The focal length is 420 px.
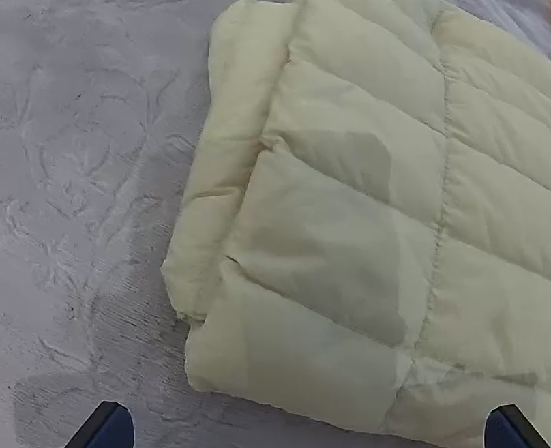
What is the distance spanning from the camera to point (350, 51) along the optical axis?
0.169m

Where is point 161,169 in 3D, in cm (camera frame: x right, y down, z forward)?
(-5.1, -2.5, 18.3)

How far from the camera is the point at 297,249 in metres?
0.136

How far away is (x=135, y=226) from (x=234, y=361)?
0.246ft

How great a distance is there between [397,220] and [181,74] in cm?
13.3

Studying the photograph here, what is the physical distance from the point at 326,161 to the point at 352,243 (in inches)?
1.18

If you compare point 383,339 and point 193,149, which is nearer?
point 383,339

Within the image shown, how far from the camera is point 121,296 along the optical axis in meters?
0.158

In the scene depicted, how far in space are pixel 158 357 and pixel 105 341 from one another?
0.022 metres

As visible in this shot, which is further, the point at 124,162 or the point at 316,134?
the point at 124,162

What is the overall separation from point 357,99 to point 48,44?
165mm

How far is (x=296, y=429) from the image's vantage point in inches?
6.18

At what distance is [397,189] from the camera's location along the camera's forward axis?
0.150m

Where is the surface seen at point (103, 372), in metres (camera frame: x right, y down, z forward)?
(-0.067, 0.055, 0.145)

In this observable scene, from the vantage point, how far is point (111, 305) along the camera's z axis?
15.6cm

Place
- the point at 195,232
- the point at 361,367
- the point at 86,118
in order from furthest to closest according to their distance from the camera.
the point at 86,118 → the point at 195,232 → the point at 361,367

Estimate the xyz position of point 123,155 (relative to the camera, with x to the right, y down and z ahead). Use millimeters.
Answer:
(-68, -32, 180)

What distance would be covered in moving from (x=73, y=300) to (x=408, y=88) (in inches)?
6.51

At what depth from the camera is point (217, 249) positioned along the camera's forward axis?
0.496 feet

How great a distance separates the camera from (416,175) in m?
0.155

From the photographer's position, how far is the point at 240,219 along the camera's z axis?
142 millimetres

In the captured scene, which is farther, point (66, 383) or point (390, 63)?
point (390, 63)

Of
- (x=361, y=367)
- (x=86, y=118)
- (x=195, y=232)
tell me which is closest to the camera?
(x=361, y=367)
